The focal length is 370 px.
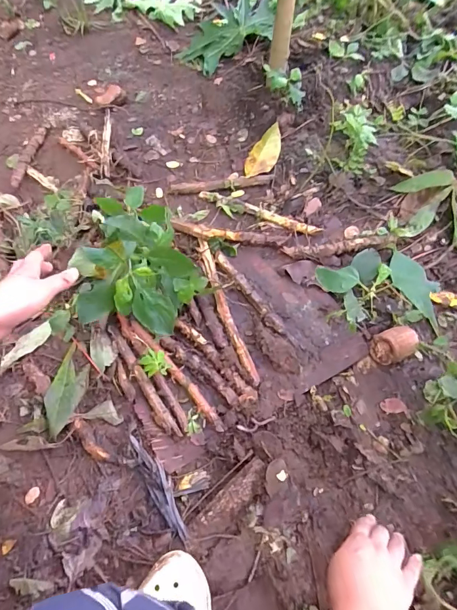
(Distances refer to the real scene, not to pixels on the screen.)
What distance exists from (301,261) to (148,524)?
0.524 metres

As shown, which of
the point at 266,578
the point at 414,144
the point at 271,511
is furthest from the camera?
the point at 414,144

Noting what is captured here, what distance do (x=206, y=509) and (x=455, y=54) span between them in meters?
1.094

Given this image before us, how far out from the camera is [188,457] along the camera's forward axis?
614mm

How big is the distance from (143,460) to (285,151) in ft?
2.319

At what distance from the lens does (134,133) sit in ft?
3.203

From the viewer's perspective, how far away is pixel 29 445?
2.022 ft

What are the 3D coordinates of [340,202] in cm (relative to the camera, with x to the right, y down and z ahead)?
(23.7, -21.7, 78.6)

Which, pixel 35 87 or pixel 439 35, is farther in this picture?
pixel 35 87

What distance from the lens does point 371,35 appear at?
93.9cm

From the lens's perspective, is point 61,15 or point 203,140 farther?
point 61,15

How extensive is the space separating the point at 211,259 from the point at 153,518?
470 mm

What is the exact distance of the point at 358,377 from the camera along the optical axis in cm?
66.6

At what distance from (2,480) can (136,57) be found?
1.149m

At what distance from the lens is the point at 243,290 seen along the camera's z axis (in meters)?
0.716

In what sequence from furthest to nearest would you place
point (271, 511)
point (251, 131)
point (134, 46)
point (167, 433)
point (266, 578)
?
point (134, 46), point (251, 131), point (167, 433), point (271, 511), point (266, 578)

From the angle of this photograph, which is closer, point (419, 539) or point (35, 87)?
point (419, 539)

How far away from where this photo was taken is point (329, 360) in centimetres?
67.0

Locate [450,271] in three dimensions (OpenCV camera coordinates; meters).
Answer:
(0.425, -0.064, 0.714)

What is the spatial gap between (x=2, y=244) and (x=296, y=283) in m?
0.639

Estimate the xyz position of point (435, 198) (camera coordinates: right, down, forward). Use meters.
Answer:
(0.409, -0.211, 0.736)

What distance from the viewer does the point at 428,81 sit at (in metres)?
0.853

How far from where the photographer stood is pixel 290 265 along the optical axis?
0.736 metres
